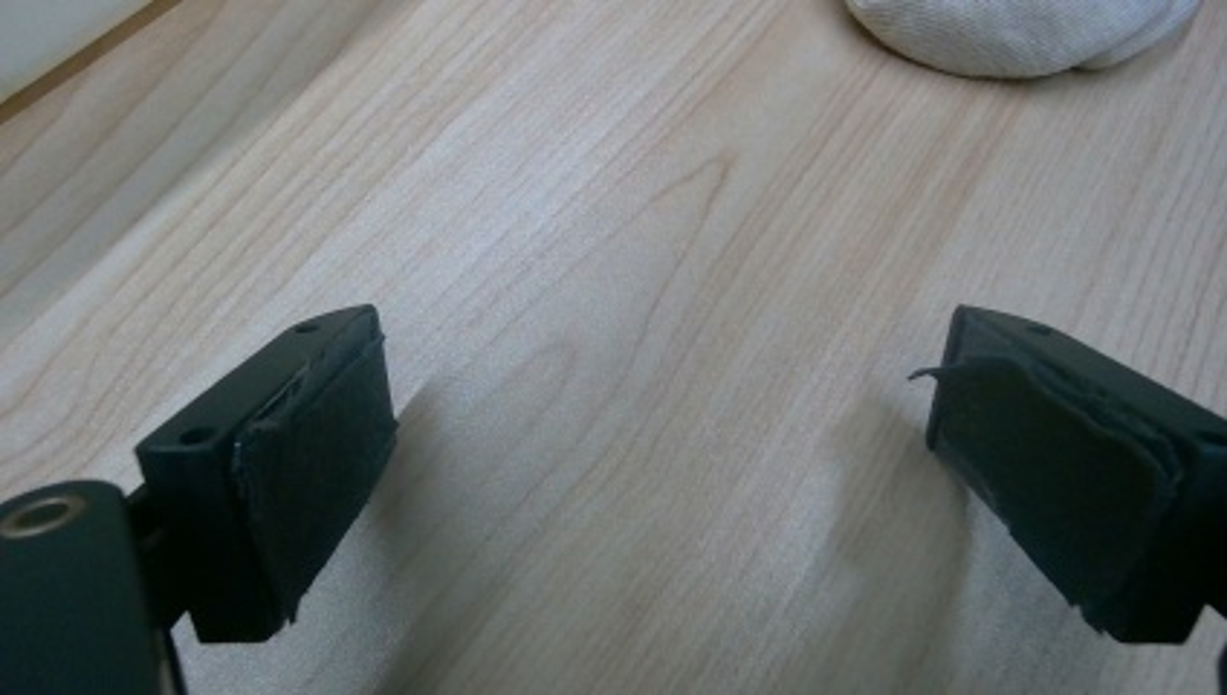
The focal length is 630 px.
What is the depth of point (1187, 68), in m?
0.134
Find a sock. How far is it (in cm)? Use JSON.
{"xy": [1022, 33], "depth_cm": 12.2}
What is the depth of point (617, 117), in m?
0.126
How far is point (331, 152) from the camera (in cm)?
12.2
